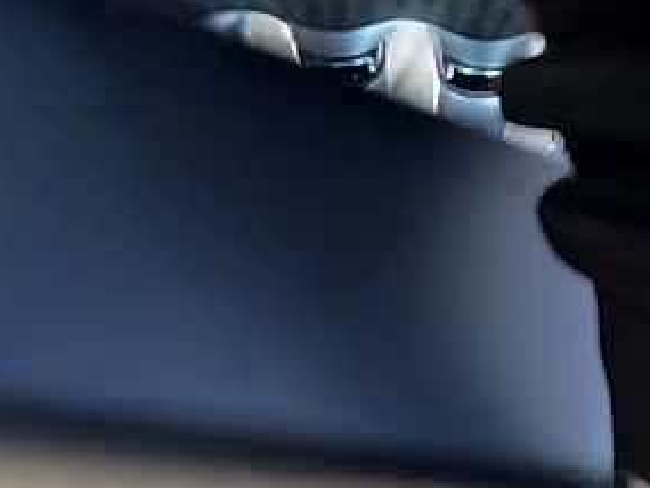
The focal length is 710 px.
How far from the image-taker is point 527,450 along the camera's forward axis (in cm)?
9.6

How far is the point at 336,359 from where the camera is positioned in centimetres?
9.9

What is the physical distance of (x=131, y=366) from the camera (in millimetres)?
92

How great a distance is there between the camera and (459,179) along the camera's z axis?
0.372ft

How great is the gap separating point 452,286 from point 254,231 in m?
0.03

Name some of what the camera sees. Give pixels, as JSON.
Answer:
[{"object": "folder", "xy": [122, 247]}]

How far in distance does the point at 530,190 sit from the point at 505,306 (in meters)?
0.02

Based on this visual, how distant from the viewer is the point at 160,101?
0.337ft

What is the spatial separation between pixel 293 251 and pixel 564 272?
43 millimetres

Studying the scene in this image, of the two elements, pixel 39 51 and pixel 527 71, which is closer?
pixel 527 71

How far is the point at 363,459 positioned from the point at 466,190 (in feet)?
0.15

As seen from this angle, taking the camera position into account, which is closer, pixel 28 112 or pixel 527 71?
pixel 527 71

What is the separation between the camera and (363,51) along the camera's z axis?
11.4 centimetres

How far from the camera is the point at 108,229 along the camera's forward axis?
96mm

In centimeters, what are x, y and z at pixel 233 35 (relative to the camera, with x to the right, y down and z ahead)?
(-1.2, -2.8, 11.2)

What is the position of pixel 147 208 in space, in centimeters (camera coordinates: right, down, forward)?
(-2.2, -0.4, 9.8)

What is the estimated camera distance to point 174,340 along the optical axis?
3.73 inches
